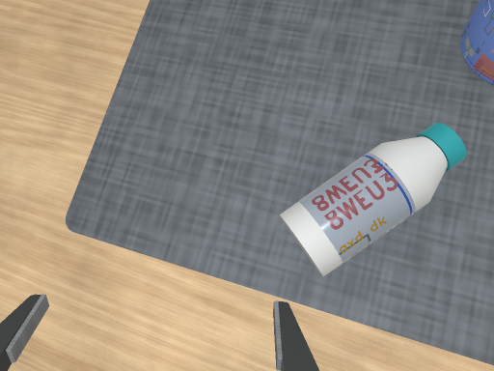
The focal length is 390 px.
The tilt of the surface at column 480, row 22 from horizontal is 90°.
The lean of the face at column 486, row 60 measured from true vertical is 0°.
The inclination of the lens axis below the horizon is 73°.
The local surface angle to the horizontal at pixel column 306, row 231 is 6°.
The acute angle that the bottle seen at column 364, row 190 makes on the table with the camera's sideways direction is 34°.
